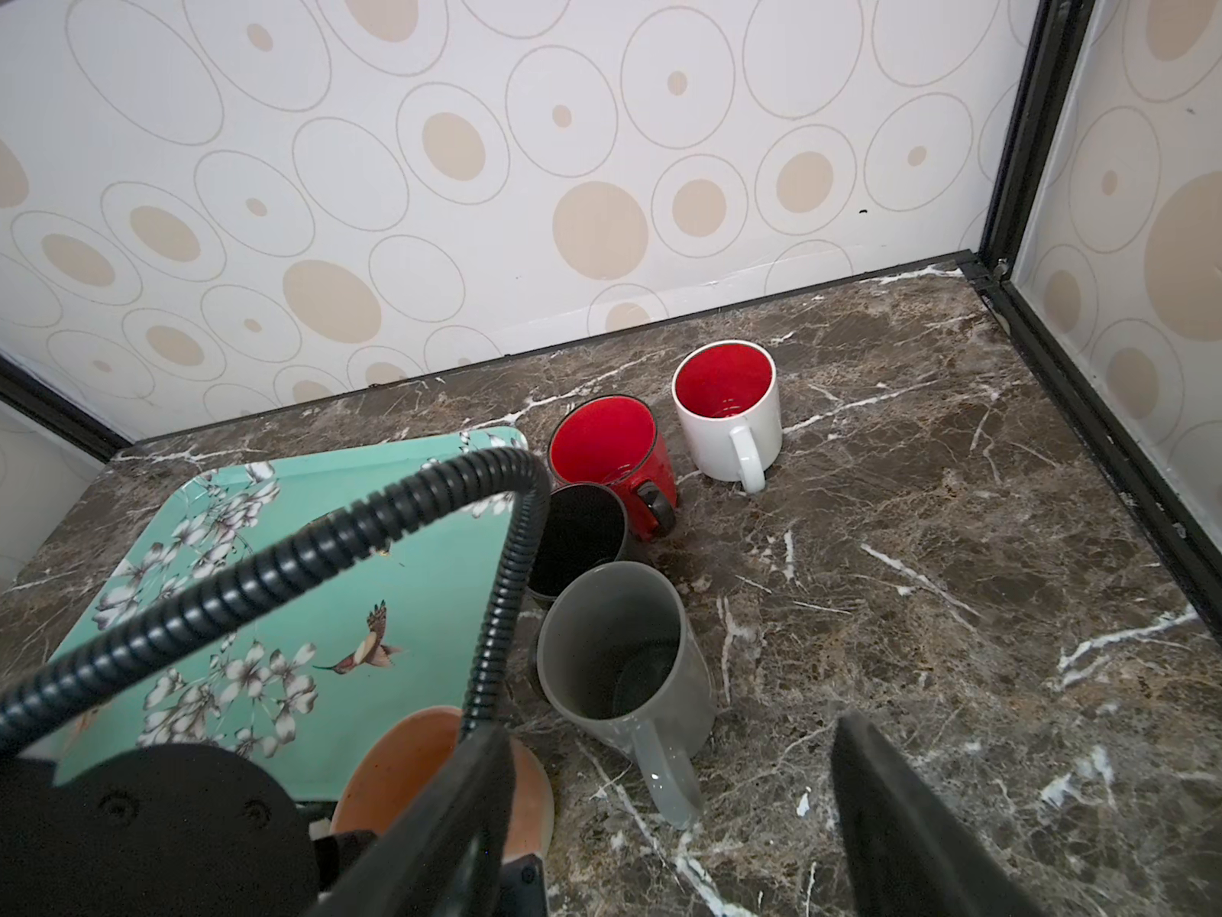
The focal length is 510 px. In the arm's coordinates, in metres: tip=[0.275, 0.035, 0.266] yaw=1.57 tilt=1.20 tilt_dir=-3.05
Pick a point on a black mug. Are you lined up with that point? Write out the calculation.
Black mug: pixel (580, 532)
Where the gripper would land if lowered straight down: (778, 869)
Offset right in the image ≈ -0.116 m
Offset up in the image ≈ 0.187 m
Image right, in the arm's axes = (cos(yaw), sin(yaw)) = (cos(1.57), sin(1.57)) = (0.001, 1.000)
Image up, in the arm's axes = (-sin(yaw), cos(yaw)) = (-1.000, 0.001)
Move = offset right * image right + offset up * image up = -0.116 * (0.001, 1.000) + 0.187 * (-1.000, 0.001) = (-0.187, -0.116) m
Target = tip + move = (0.275, 0.035) + (-0.187, -0.116) = (0.088, -0.081) m
Length of the move = sqrt((-0.187)^2 + (-0.116)^2) = 0.220 m
Lined up (within 0.02 m)? 0.220 >= 0.02, so no
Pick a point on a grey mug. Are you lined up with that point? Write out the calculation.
Grey mug: pixel (623, 643)
Where the gripper would land if lowered straight down: (778, 869)
Offset right in the image ≈ -0.084 m
Offset up in the image ≈ 0.113 m
Image right, in the arm's axes = (cos(yaw), sin(yaw)) = (cos(1.57), sin(1.57)) = (0.001, 1.000)
Image up, in the arm's axes = (-sin(yaw), cos(yaw)) = (-1.000, 0.001)
Move = offset right * image right + offset up * image up = -0.084 * (0.001, 1.000) + 0.113 * (-1.000, 0.001) = (-0.113, -0.084) m
Target = tip + move = (0.275, 0.035) + (-0.113, -0.084) = (0.162, -0.049) m
Length of the move = sqrt((-0.113)^2 + (-0.084)^2) = 0.141 m
Lined up (within 0.02 m)? 0.141 >= 0.02, so no
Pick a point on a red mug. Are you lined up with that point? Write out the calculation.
Red mug: pixel (612, 444)
Where the gripper would land if lowered straight down: (778, 869)
Offset right in the image ≈ -0.100 m
Offset up in the image ≈ 0.273 m
Image right, in the arm's axes = (cos(yaw), sin(yaw)) = (cos(1.57), sin(1.57)) = (0.001, 1.000)
Image up, in the arm's axes = (-sin(yaw), cos(yaw)) = (-1.000, 0.001)
Move = offset right * image right + offset up * image up = -0.100 * (0.001, 1.000) + 0.273 * (-1.000, 0.001) = (-0.273, -0.100) m
Target = tip + move = (0.275, 0.035) + (-0.273, -0.100) = (0.002, -0.065) m
Length of the move = sqrt((-0.273)^2 + (-0.100)^2) = 0.291 m
Lined up (within 0.02 m)? 0.291 >= 0.02, so no
